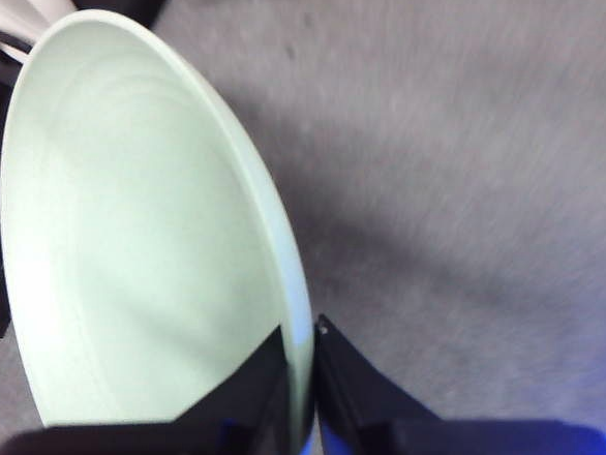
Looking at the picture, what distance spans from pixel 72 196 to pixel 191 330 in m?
0.088

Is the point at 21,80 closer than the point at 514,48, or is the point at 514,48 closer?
the point at 21,80

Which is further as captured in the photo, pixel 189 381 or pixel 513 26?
pixel 513 26

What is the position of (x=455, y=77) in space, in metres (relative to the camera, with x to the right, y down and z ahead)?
(0.086, -0.085, 0.268)

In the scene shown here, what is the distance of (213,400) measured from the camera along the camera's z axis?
8.5cm

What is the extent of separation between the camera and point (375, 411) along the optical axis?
0.081 meters

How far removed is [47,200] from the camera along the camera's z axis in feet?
0.711

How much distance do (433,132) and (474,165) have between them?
0.098ft

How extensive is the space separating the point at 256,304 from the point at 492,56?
20.5 centimetres

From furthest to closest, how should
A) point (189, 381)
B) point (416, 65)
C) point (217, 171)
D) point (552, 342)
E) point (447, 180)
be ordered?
point (416, 65) > point (447, 180) > point (552, 342) > point (189, 381) > point (217, 171)

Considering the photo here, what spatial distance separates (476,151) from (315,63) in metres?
0.118

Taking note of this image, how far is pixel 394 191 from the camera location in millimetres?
264

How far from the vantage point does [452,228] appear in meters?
0.248

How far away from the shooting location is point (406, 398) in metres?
0.086

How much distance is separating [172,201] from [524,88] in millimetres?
196

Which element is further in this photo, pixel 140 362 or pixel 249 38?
pixel 249 38

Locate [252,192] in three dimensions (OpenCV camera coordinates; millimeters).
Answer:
(-11, -7, 101)

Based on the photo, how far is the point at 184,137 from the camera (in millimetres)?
153

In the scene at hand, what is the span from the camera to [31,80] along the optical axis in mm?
178

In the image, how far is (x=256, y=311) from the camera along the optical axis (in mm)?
149

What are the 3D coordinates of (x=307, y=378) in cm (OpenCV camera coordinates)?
(0.1, 3.4, 10.6)

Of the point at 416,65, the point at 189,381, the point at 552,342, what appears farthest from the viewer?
the point at 416,65

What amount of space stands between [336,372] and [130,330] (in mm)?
132
